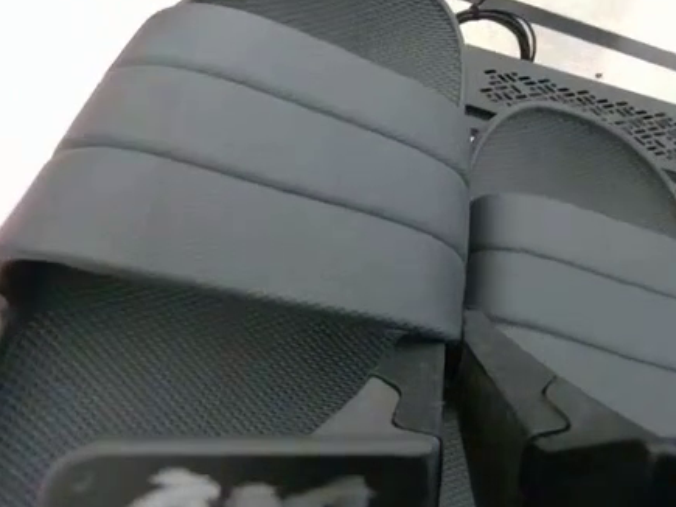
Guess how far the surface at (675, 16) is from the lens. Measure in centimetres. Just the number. 141.5
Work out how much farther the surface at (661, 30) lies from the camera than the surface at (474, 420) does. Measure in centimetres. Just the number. 131.3
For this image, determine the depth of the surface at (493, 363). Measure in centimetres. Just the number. 7.5
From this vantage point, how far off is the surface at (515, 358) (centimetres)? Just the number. 7.7
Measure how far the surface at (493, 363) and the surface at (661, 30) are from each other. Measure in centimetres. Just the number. 176.6
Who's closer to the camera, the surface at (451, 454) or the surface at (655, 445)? surface at (655, 445)
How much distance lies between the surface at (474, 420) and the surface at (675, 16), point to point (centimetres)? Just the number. 184.1
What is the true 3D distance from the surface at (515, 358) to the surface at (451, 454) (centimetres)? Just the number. 4.7
